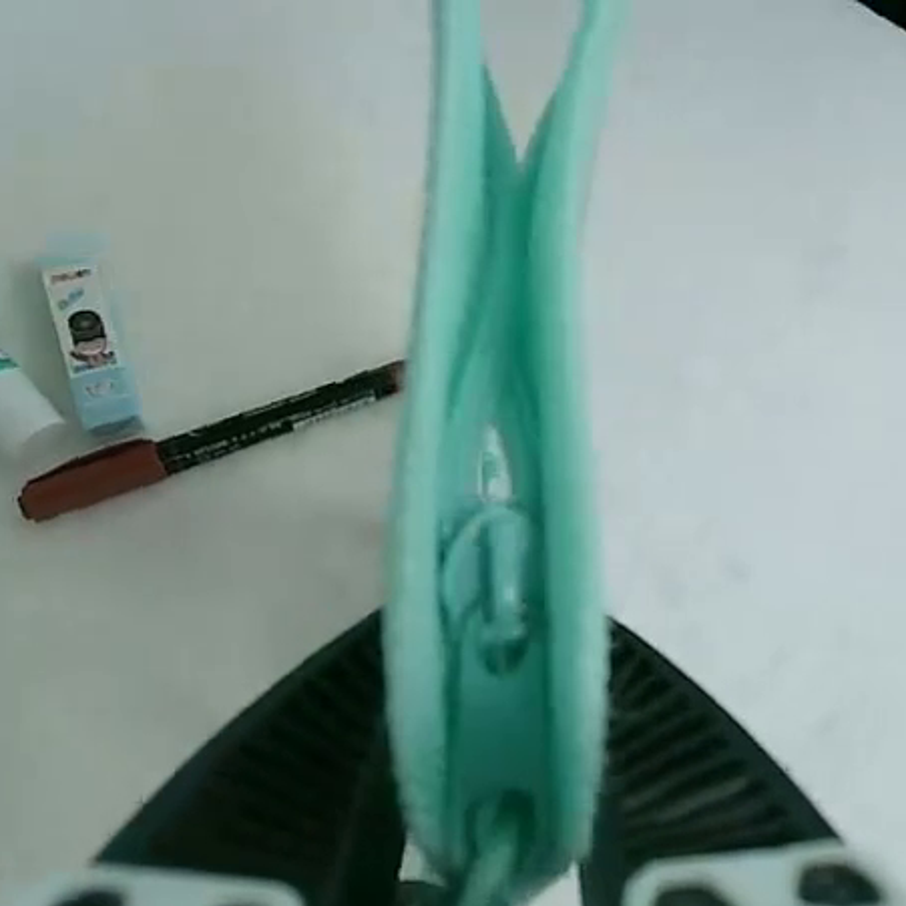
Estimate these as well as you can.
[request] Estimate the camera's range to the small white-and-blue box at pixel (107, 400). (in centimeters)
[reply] 26.9 cm
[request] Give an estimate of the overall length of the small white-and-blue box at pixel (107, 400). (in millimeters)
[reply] 55 mm
